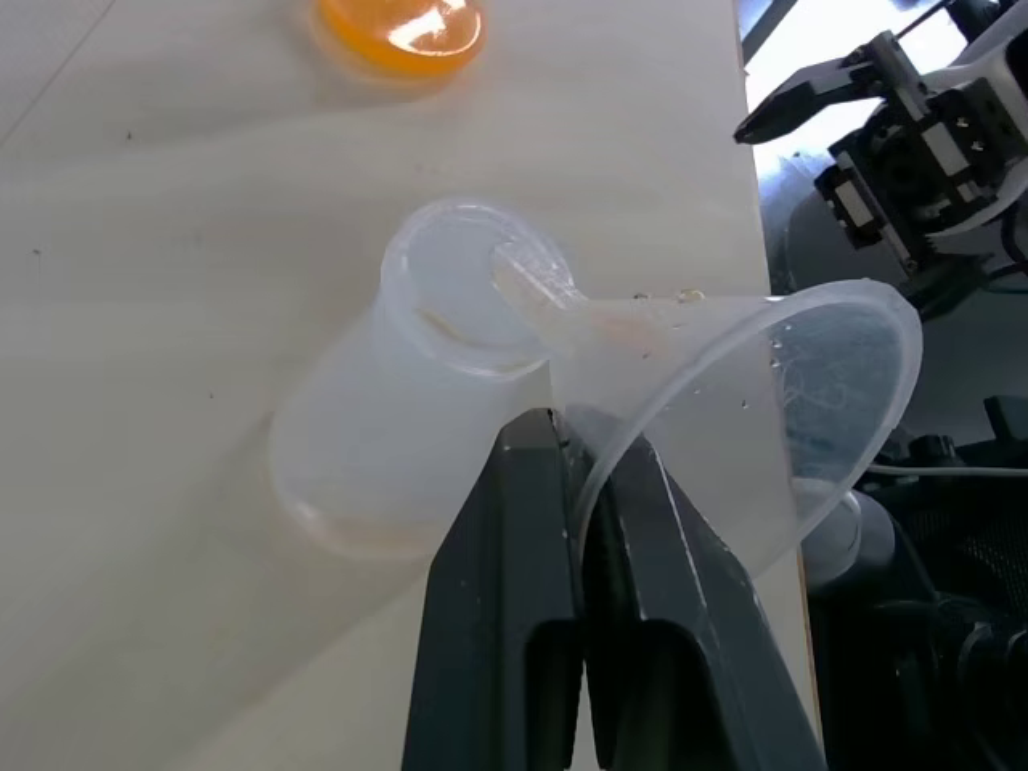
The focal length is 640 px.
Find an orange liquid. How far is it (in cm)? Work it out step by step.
Location: (423, 39)
Opposite edges: (339, 38), (482, 38)
Size in the image = 482 - 339 = 143 px
True size: about 8.5 cm
Depth = focal length * true size / size in the image = 640 * 8.5 / 143 = 38.0 cm
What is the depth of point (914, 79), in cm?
24.2
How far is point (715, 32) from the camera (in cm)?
48.6
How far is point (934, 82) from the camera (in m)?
0.244
